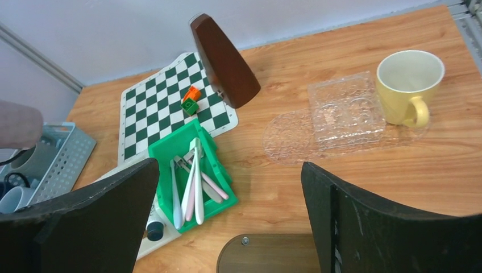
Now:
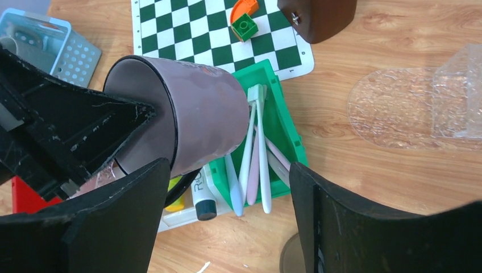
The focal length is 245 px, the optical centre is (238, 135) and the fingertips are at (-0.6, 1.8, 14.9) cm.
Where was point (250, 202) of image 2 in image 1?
[187, 218]
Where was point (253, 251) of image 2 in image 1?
[201, 271]
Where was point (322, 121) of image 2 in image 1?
[246, 156]
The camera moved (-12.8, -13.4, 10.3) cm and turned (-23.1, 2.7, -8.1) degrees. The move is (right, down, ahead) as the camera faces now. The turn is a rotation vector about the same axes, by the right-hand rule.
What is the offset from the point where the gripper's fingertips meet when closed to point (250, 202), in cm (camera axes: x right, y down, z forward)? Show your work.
Same point in image 1: (187, 218)
Lens distortion: small
Corrected for the turn = (187, 218) rotated by (23.1, -2.7, 8.1) degrees = (173, 108)
Parallax in y = 108 − 202 = -94 px
Pixels from centre = 108 − 135 = -27 px
Depth = (focal length × move down − pixels from centre × move ahead) ÷ parallax = (245 × (-13.4) − (-27) × 10.3) ÷ (-94) = (-3283 − (-278.1)) ÷ (-94) = -3004.9 ÷ (-94) = 32.0 cm
Right of the camera = (x − centre x) × depth ÷ focal length = (250 − 238) × 32.0 ÷ 245 = 1.6 cm
Down from the camera = (y − centre y) × depth ÷ focal length = (202 − 135) × 32.0 ÷ 245 = 8.8 cm
Offset = (right, down, depth) − fingertips = (1.6, 8.8, 32.0) − (-0.6, 1.8, 14.9) = (2.2, 7.0, 17.1) cm
Between the fingers? no
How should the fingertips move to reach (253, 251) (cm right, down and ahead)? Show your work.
Same point in image 1: (201, 271)
Lens distortion: small
Corrected for the turn = (201, 271) rotated by (23.1, -2.7, 8.1) degrees = (184, 155)
Parallax in y = 155 − 251 = -96 px
Pixels from centre = 155 − 135 = 20 px
Depth = (focal length × move down − pixels from centre × move ahead) ÷ parallax = (245 × (-13.4) − 20 × 10.3) ÷ (-96) = (-3283 − 206) ÷ (-96) = -3489 ÷ (-96) = 36.3 cm
Right of the camera ≈ 2.3 cm
Down from the camera ≈ 17.4 cm
Offset = (right, down, depth) − fingertips = (2.3, 17.4, 36.3) − (-0.6, 1.8, 14.9) = (2.9, 15.6, 21.4) cm
Between the fingers? no
